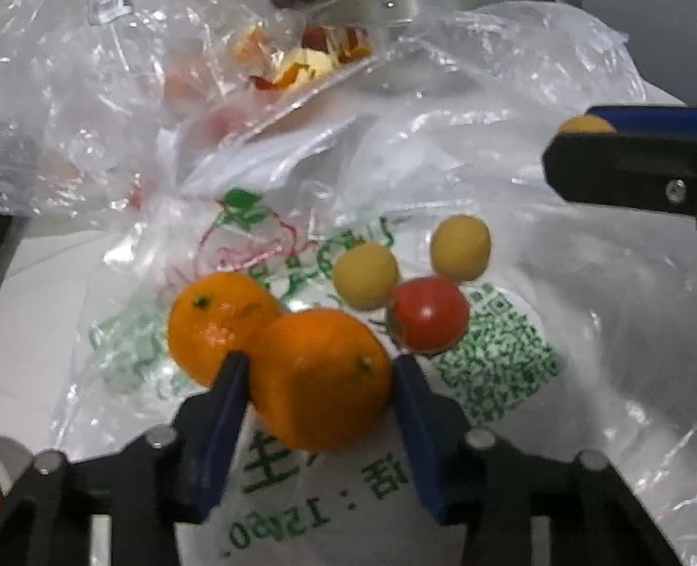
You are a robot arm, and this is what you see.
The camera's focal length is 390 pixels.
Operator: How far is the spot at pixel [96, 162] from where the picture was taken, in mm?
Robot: 210mm
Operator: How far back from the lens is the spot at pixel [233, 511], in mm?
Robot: 115mm
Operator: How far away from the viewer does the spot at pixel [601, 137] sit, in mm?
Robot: 75mm
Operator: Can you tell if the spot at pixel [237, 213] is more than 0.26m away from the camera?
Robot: No
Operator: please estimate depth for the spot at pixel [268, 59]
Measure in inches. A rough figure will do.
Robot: 12in
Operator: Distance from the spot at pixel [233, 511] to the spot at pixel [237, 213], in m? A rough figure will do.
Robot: 0.12m
